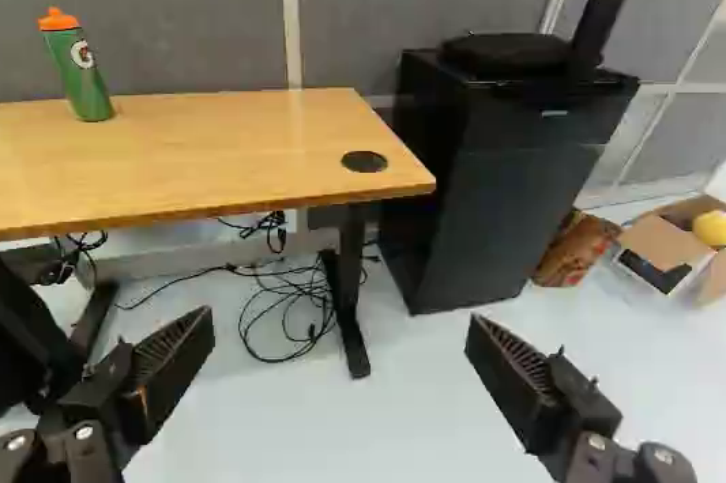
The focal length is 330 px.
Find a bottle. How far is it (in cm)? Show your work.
Pixel: (82, 74)
Opposite edges: (60, 71), (94, 57)
Span in pixels = √((94 − 60)² + (71 − 57)²) = 37 px
True span ≈ 7.4 cm
Depth = focal length × true span ÷ span in pixels = 330 × 7.4 ÷ 37 = 66.0 cm
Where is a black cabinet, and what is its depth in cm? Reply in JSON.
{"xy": [492, 165], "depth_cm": 83.0}
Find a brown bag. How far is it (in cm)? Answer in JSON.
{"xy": [568, 248], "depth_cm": 121.9}
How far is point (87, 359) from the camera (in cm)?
103.1
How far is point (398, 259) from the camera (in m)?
1.24
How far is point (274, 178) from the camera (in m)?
0.59
